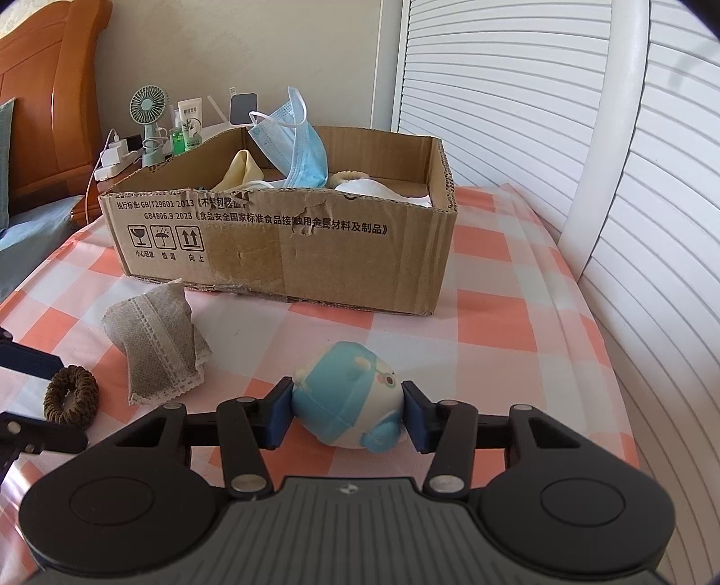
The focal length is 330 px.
Q1. The spot at (315, 534) — depth?
A1. 4.4 cm

Q2. Depth to the box at (288, 251), please.
A2. 19.7 cm

Q3. Report the depth value at the blue face mask at (296, 149).
A3. 30.0 cm

